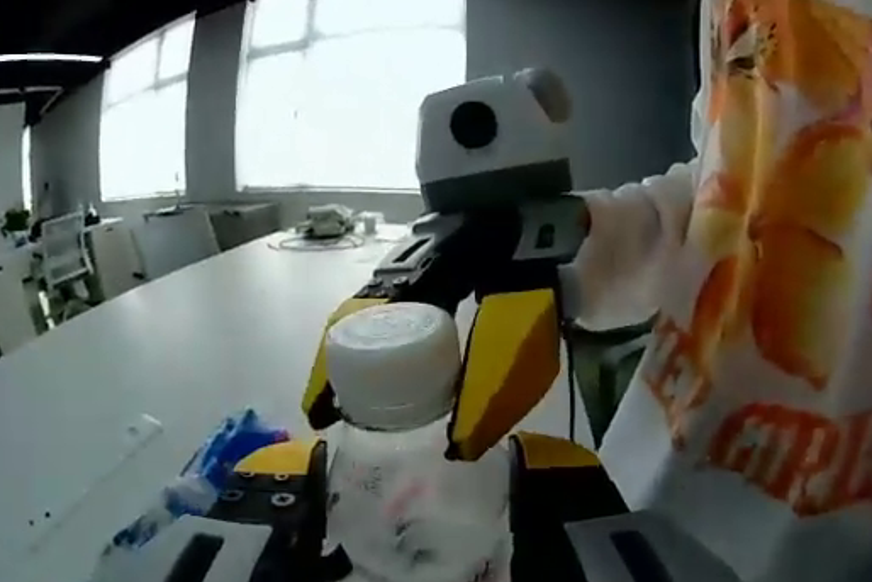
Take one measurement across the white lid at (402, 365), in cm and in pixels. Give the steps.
Actual size ≈ 3.3 cm
Edge pixels: (328, 365), (458, 365)
Apparent size = 458 − 328 = 130 px
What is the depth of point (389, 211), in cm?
230.2
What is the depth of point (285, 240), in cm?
147.0
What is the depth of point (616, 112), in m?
1.78
